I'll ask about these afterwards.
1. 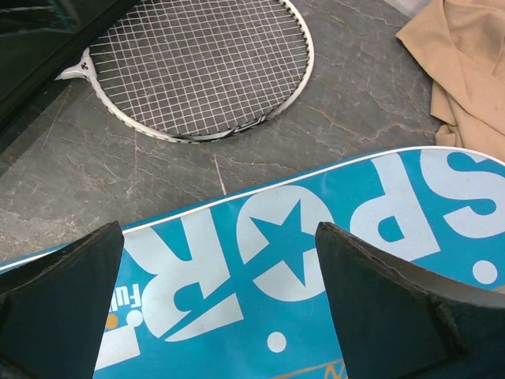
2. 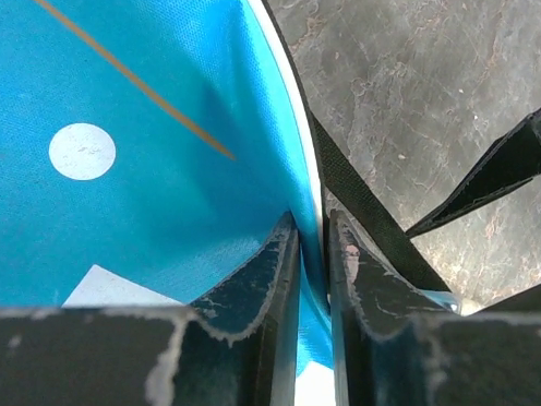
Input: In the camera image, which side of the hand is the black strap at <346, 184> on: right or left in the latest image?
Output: right
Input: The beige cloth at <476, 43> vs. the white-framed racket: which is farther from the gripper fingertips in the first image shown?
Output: the beige cloth
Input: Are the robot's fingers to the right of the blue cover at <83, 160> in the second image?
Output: yes
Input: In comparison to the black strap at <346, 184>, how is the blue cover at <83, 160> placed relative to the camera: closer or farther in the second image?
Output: closer
